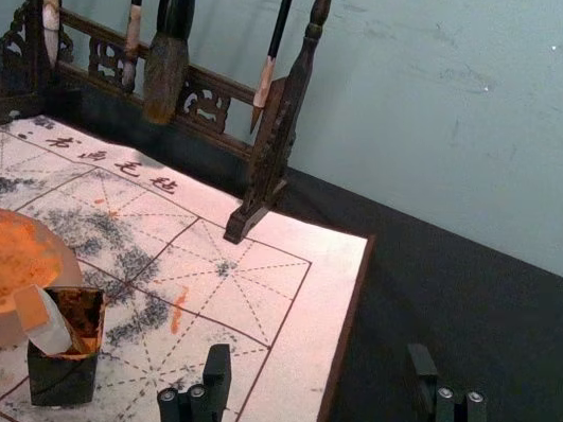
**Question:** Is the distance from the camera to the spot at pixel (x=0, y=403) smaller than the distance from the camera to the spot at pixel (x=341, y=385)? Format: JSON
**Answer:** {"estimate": true}

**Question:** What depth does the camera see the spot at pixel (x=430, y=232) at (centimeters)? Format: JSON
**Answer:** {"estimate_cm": 44.3}

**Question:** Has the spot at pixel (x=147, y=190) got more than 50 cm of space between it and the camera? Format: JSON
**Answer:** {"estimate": false}

